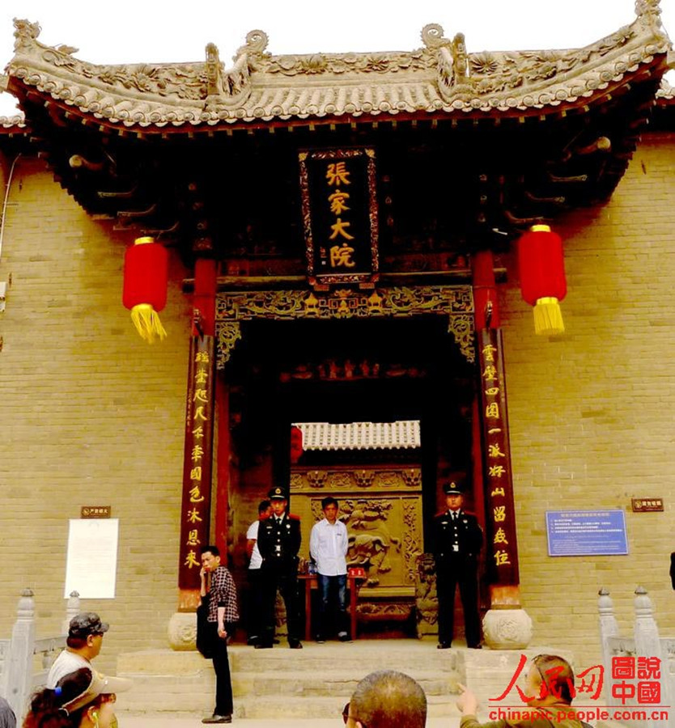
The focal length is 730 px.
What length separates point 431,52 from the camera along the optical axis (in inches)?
388

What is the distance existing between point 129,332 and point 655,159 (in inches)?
262

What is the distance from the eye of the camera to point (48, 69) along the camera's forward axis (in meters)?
6.87

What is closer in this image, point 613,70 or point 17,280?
point 613,70

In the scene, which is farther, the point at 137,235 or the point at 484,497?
the point at 137,235

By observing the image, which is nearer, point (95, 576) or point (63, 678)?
point (63, 678)

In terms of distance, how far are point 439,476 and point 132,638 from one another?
386cm

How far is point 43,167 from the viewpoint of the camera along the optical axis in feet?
30.2

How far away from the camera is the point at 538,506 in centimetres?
775

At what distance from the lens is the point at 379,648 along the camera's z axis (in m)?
6.75

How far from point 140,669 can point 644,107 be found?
22.4 feet

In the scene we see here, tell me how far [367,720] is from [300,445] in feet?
36.4

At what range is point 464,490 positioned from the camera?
28.4 feet

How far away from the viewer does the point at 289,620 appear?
6.84m

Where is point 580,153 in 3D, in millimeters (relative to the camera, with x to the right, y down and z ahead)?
(2374, -2058, 7125)

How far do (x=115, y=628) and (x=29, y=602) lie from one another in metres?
2.65

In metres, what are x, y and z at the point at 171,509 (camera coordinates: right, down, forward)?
(-1.80, 1.58, 7.92)

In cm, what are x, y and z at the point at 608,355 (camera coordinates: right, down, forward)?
(302, -9, 814)

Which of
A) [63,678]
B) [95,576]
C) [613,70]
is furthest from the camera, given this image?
[95,576]

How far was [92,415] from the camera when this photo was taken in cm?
825

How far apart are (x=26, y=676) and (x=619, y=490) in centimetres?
585

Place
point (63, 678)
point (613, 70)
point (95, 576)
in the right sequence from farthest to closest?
point (95, 576) > point (613, 70) > point (63, 678)

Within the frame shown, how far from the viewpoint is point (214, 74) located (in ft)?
24.9
